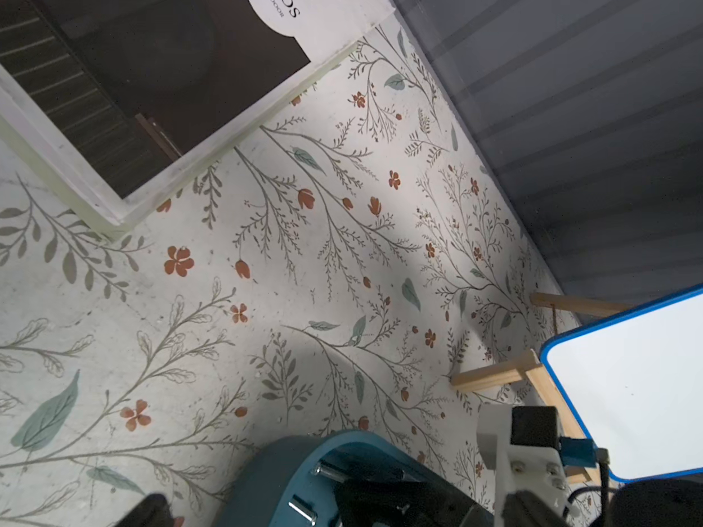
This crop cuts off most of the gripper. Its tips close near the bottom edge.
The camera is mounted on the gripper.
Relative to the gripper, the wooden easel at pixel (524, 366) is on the right.
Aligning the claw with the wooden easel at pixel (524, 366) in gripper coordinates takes 15.7 centimetres right and 10.1 centimetres down.
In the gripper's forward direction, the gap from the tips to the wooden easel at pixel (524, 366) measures 19.2 centimetres.
